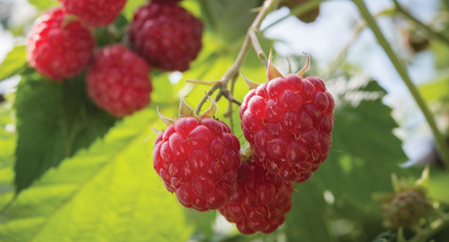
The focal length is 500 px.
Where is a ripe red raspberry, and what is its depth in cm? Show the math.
Position in the image: (288, 124)
Edges: (270, 57), (294, 181)
Size in pixels = sqrt((294 - 270)**2 + (181 - 57)**2) = 126 px
Real size ~ 2.7 cm
Distance = focal length * real size / size in pixels = 500 * 2.7 / 126 = 10.7 cm
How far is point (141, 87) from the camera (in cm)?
16.0
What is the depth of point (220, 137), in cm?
11.0
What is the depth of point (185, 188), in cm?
10.8
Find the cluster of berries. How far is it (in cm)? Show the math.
Position in the image: (270, 157)
Edges: (168, 190), (333, 104)
Size in pixels = sqrt((333 - 168)**2 + (190 - 104)**2) = 186 px
Real size ~ 4.0 cm
Distance = focal length * real size / size in pixels = 500 * 4.0 / 186 = 10.8 cm
